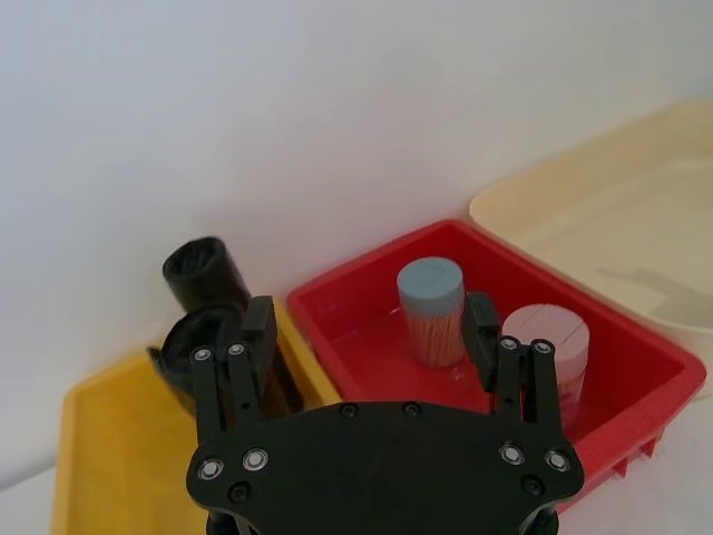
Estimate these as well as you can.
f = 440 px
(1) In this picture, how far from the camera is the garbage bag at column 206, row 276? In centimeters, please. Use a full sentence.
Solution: Measured from the camera, the garbage bag at column 206, row 276 is 26.0 centimeters away.
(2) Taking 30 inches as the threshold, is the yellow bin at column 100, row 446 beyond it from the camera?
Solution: nope
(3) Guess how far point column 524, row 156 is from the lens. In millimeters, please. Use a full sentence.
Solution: In this image, the depth of point column 524, row 156 is roughly 472 millimeters.
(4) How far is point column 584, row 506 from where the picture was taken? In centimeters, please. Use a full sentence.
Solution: Measured from the camera, point column 584, row 506 is 27.3 centimeters away.
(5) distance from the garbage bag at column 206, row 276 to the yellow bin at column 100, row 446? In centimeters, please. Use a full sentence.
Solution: The vector from the garbage bag at column 206, row 276 to the yellow bin at column 100, row 446 has a length of 20.4 centimeters.
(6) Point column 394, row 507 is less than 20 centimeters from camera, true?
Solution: yep
